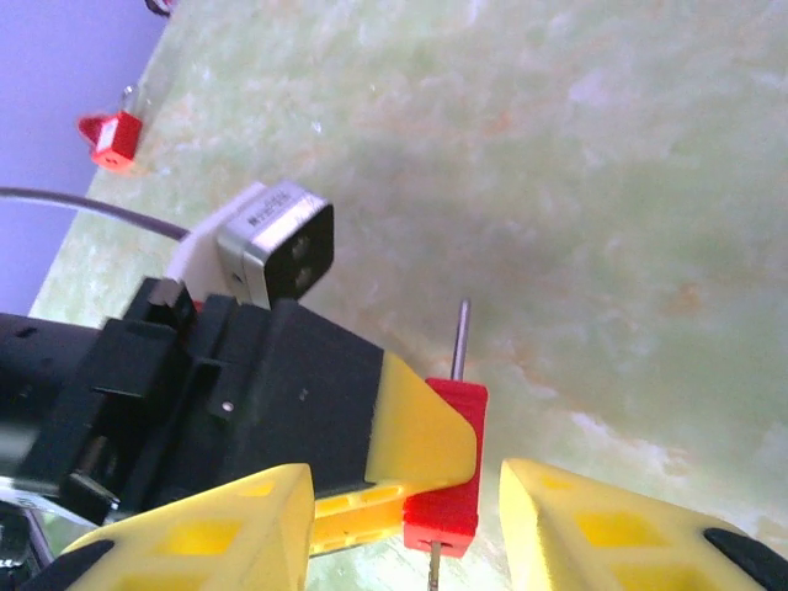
left or right of the gripper, the red padlock at pixel column 446, row 515? Answer: right
If I'm looking through this camera, how far away is the red padlock at pixel column 446, row 515 in centimeters? Leave out the unit. Answer: 12.9
